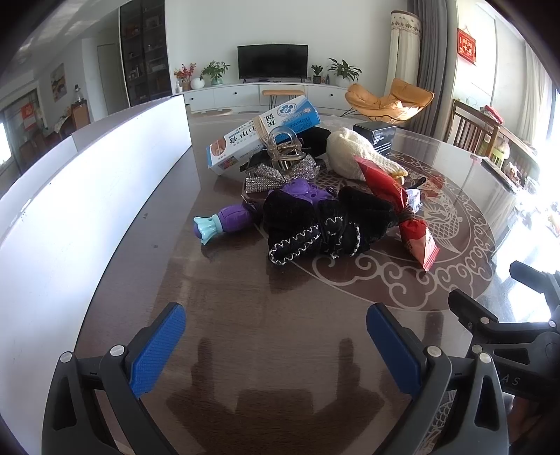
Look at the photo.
I want to know how far point 128,105 is from the camera. In cm, please.
=> ~219.7 cm.
farther from camera: point 376,282 or point 252,130?
=> Point 252,130.
Determine the distance from point 252,130 to point 376,282. In cm, please.
=> ~20.3 cm.
Does point 284,260 lie beyond 20 cm of the camera? True or false?
=> False.
Where along the depth axis is point 352,205, counting from the camera? In cm, please.
=> ~14.1 cm.
Quick one: depth of point 330,250? In cm, please.
=> ~14.1 cm.
What's the z-distance of point 298,315 from the camera? In cm, please.
=> ~13.3 cm.
